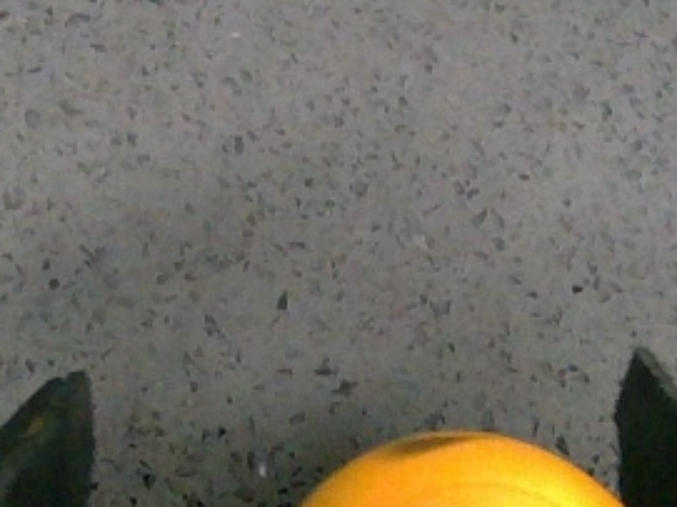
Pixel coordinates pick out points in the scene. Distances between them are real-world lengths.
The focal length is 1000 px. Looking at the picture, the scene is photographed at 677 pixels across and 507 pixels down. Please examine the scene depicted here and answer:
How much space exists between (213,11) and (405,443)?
128mm

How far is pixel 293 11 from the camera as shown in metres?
0.202

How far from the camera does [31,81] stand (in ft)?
0.591

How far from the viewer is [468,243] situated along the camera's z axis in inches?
7.36

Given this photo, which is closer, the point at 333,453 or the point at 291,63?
the point at 333,453

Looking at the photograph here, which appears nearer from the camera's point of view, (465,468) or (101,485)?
(465,468)

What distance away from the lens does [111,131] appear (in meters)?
0.180

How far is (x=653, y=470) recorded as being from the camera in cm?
9.5

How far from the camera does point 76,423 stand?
91 mm

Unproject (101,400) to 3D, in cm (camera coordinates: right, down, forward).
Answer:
(-3.8, 2.3, 15.8)

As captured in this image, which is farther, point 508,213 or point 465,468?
point 508,213

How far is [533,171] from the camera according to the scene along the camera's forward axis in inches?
7.78

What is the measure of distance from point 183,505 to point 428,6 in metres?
0.115

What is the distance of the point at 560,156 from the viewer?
201mm

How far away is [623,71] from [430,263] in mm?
67

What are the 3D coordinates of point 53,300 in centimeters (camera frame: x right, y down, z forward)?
(-4.7, 0.8, 16.3)

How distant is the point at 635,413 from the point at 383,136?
0.336ft

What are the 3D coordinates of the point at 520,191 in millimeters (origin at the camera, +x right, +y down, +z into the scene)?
(35, -12, 195)

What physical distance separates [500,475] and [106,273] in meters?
0.097

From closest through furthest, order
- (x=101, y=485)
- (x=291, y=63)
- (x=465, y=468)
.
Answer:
(x=465, y=468) < (x=101, y=485) < (x=291, y=63)

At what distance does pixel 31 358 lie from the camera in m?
0.158

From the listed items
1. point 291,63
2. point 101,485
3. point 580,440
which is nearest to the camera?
point 101,485
